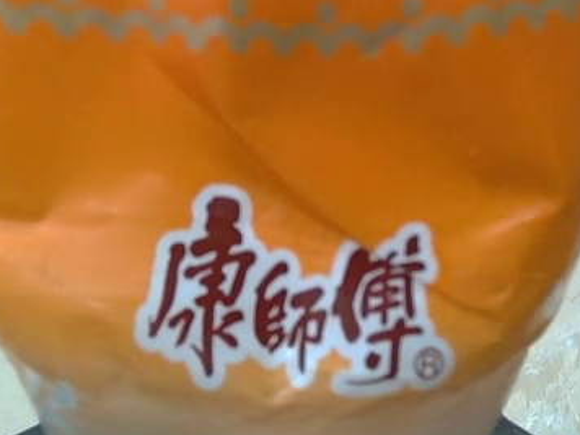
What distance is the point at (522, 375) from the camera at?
Approximately 384 mm.
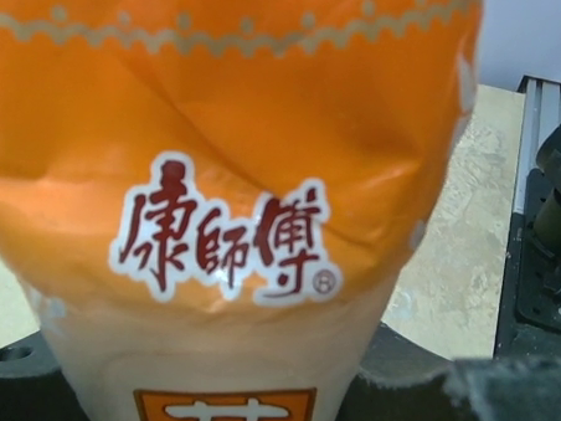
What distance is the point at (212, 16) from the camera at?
Approximately 41 mm.
